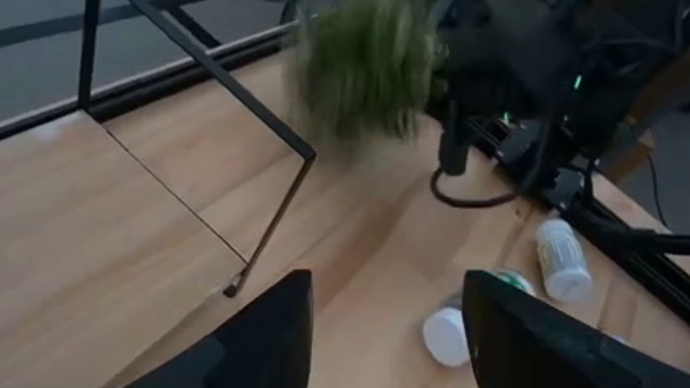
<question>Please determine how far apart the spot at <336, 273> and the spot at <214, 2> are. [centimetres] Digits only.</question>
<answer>201.0</answer>
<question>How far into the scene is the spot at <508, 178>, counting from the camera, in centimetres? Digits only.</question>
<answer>72.5</answer>
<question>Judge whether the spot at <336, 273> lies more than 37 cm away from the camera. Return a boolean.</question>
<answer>True</answer>
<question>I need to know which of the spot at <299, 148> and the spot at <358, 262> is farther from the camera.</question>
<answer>spot at <358, 262></answer>
